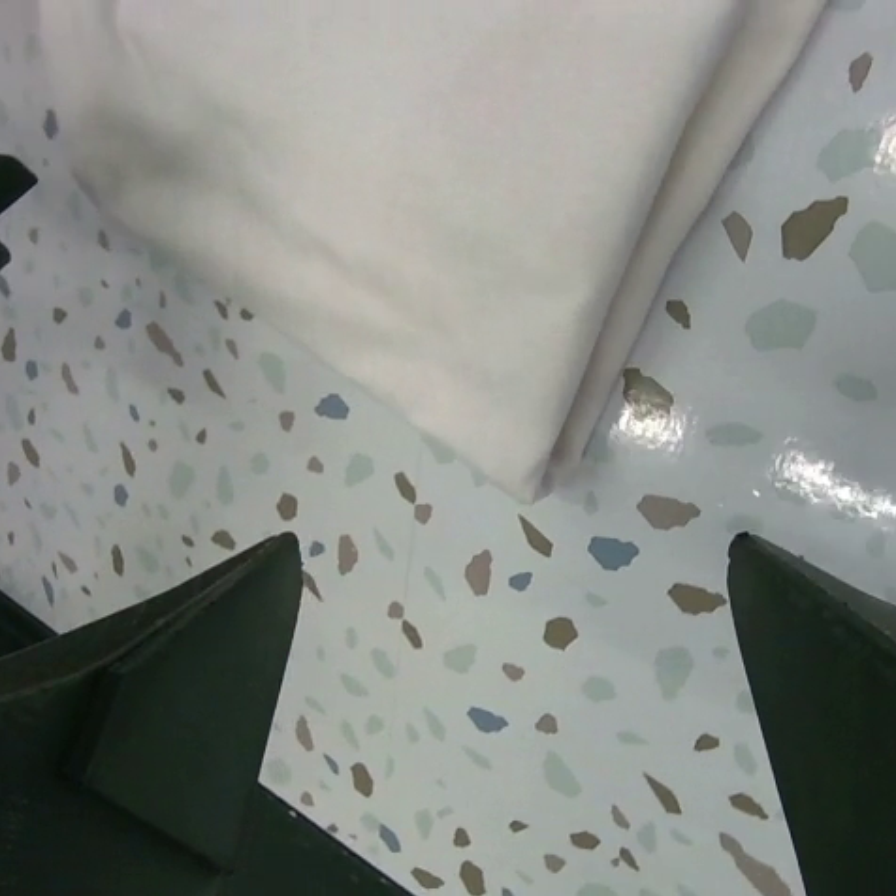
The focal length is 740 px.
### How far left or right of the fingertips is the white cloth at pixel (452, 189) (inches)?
Left 0.7 inches

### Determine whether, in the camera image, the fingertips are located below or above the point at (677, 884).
Above

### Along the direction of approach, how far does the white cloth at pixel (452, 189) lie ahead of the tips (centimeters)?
Approximately 12.4 centimeters

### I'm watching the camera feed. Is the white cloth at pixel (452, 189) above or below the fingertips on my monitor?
Above

